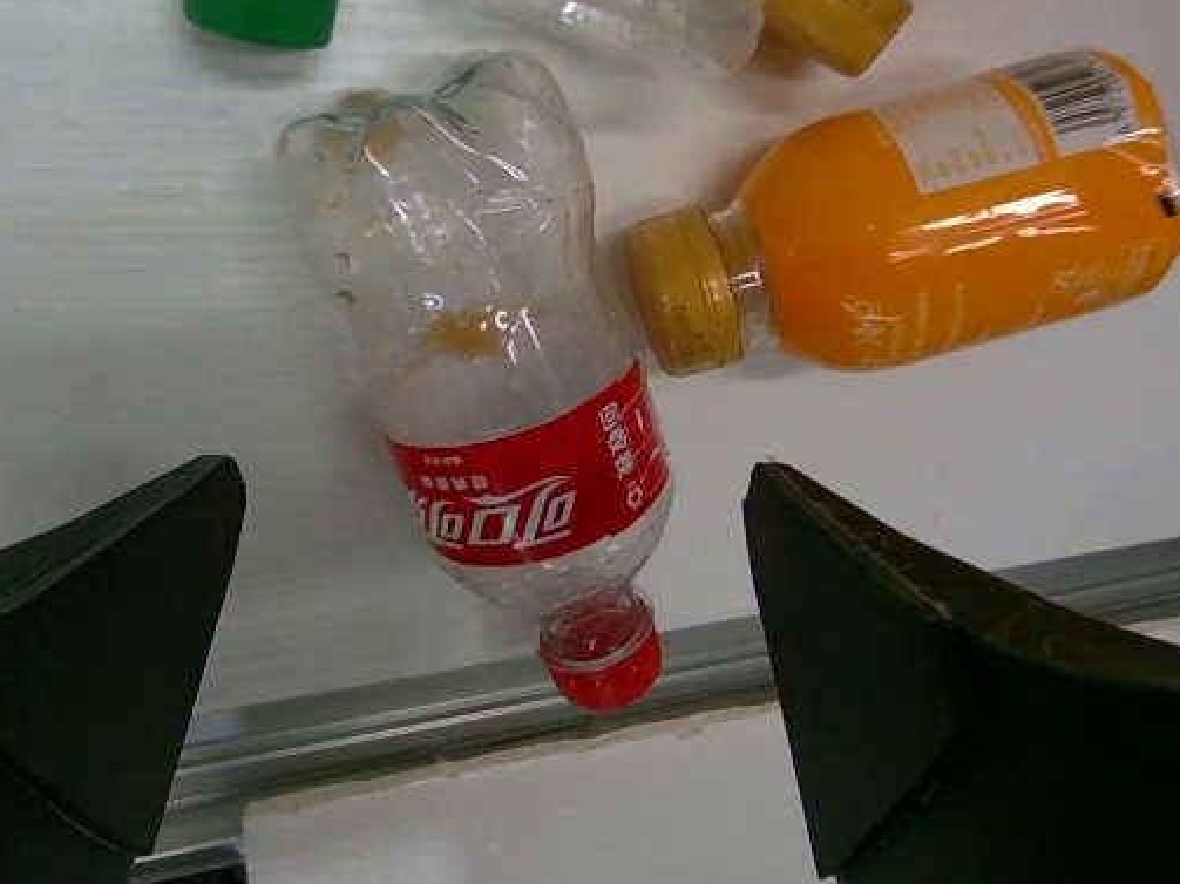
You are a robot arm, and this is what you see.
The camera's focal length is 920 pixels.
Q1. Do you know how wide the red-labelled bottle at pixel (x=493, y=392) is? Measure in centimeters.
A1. 6 centimetres

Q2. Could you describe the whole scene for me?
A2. A clear, dented bottle with a red label and red cap lies on a white surface, next to an orange bottle with a yellowish cap. Part of another clear bottle and a green object show along the top edge. A metal strip runs along the edge of the surface, and black gripper jaws reach in from both sides.

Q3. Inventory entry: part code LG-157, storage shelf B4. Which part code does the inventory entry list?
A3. LG-157

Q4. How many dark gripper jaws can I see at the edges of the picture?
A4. There are two dark gripper jaws.

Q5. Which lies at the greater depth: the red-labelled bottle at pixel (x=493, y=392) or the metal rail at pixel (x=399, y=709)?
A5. The metal rail

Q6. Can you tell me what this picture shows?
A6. It shows plastic drink bottles lying on a white surface, seen from between the dark jaws of a gripper.

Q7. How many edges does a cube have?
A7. A cube has twelve edges.

